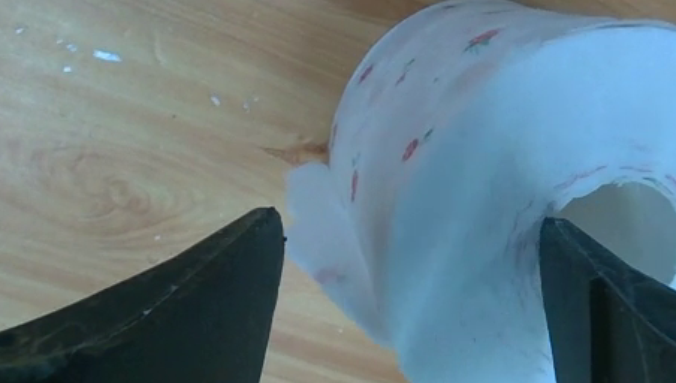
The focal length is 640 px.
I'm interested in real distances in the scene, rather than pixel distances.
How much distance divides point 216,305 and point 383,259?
0.045m

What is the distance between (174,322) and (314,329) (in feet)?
0.592

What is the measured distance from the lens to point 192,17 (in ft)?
0.746

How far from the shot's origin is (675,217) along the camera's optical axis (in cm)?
14.2

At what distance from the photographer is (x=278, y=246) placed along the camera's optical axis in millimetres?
155

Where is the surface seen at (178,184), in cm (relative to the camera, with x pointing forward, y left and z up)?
(24.6, 5.7, 0.3)

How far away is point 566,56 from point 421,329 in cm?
6.8

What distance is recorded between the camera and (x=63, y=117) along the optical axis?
23.4cm

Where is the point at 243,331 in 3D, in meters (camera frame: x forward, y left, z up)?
(0.128, 0.017, -0.026)

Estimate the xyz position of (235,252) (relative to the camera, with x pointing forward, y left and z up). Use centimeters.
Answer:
(12.3, 1.8, -1.1)

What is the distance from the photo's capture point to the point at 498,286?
143 mm

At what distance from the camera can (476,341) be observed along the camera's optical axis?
146 millimetres

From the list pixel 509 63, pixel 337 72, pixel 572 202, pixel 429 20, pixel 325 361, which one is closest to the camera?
pixel 509 63

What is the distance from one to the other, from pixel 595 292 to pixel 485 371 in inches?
2.39

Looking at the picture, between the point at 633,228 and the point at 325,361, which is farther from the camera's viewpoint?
the point at 325,361

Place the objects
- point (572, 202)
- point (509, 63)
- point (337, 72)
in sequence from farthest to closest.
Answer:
point (337, 72) → point (572, 202) → point (509, 63)

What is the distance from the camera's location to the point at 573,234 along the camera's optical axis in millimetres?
122

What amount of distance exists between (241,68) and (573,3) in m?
0.130

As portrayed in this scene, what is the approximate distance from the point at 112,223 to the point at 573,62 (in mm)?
180

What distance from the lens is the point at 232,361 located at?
0.399 ft

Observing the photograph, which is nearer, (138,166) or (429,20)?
(429,20)

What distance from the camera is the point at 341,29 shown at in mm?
234

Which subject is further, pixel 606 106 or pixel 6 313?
pixel 6 313
